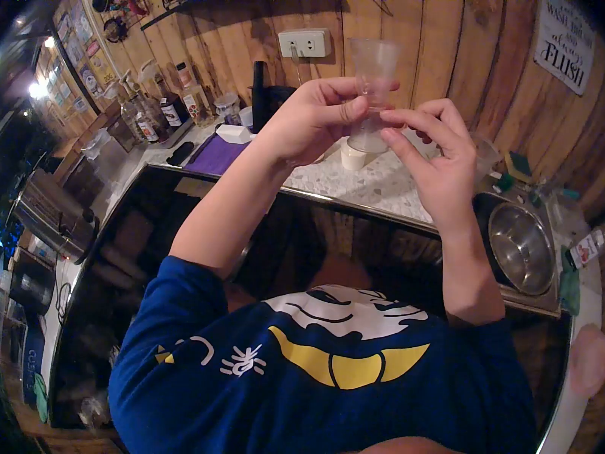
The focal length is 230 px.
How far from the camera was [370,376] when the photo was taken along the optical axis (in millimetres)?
173

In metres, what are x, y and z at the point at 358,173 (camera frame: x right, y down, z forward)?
(0.143, -0.138, 0.576)

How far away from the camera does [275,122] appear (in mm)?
198

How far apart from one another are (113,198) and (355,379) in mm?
942

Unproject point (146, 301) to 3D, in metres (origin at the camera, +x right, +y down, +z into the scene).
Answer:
(-0.168, 0.077, 0.198)

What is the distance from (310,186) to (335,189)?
2.49 inches

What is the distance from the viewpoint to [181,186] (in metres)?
0.978

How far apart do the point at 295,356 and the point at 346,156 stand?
49.5cm

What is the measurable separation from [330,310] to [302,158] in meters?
0.167

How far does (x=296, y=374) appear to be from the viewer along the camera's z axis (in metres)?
0.166

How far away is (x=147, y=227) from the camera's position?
936mm

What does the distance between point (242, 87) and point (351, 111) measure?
64.9 cm

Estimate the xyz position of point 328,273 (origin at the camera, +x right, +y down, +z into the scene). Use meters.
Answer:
(0.196, 0.344, 1.705)

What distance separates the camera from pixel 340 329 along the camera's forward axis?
9.15 inches

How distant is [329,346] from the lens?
0.206 m

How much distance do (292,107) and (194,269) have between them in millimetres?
220

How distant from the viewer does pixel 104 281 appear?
817 millimetres

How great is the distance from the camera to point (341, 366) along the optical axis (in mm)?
187
